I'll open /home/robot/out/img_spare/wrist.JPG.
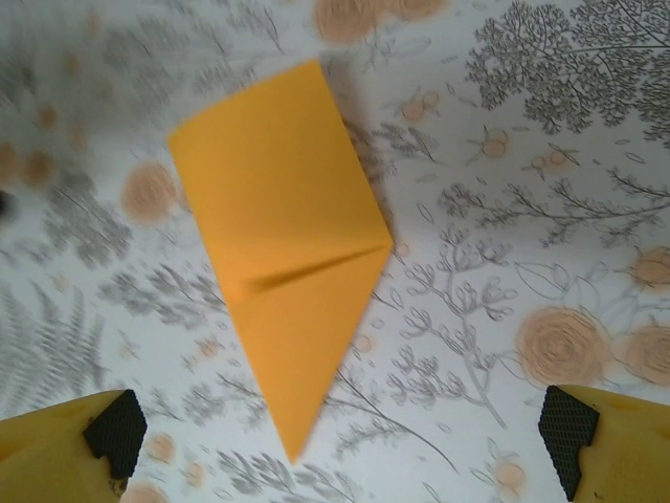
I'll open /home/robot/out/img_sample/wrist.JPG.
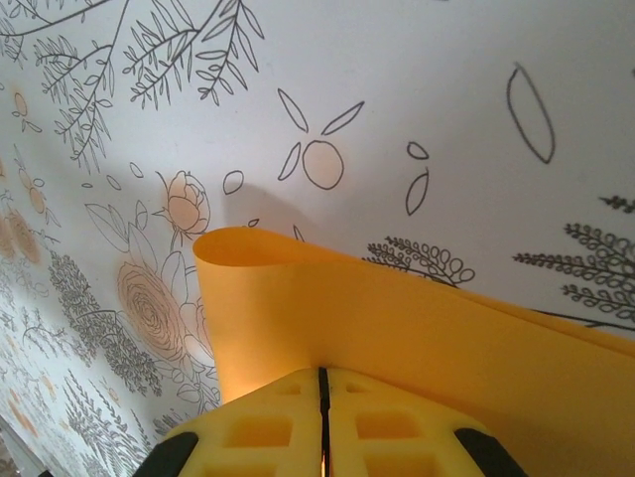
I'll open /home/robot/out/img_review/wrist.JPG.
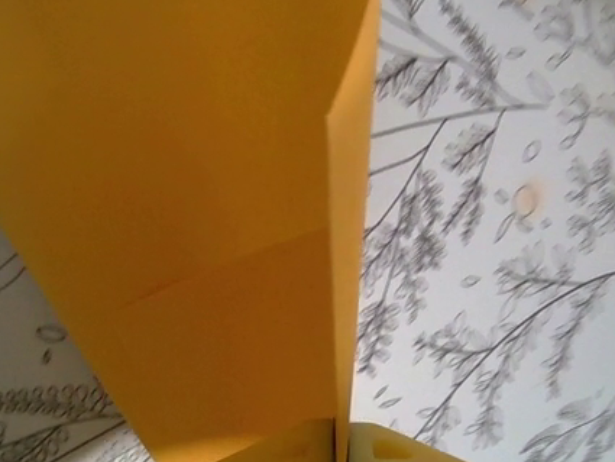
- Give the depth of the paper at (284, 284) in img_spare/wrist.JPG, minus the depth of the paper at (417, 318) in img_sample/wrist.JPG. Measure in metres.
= 0.143
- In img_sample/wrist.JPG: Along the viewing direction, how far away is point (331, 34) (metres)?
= 0.062
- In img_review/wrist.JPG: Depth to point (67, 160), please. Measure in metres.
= 0.093
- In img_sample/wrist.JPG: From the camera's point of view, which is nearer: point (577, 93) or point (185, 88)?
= point (577, 93)
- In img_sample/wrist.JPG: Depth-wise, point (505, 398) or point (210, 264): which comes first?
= point (505, 398)
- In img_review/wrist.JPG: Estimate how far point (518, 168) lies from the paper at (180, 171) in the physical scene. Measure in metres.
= 0.093
